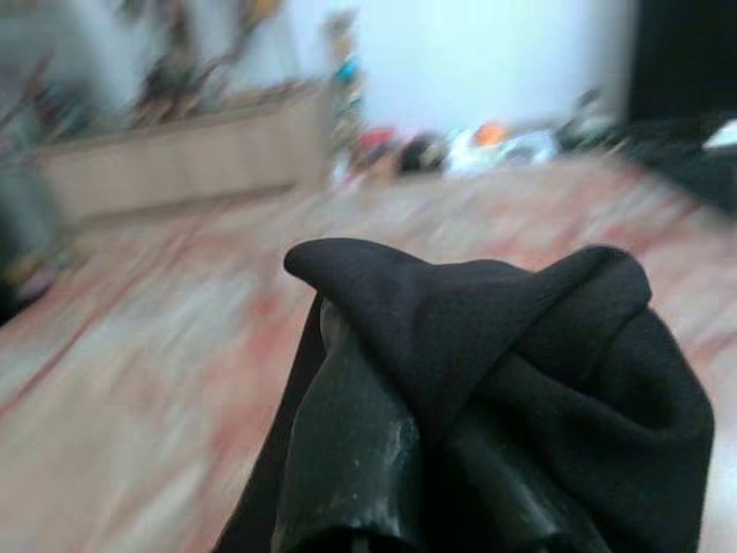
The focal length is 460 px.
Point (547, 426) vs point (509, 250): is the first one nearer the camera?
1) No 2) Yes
2
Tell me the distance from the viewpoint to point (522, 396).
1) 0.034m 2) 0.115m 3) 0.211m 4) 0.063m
4
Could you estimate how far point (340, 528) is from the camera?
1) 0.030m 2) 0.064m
2
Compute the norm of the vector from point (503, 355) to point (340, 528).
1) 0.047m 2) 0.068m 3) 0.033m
3
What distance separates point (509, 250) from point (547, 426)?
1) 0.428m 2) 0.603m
1
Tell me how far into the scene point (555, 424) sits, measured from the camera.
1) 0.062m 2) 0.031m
1
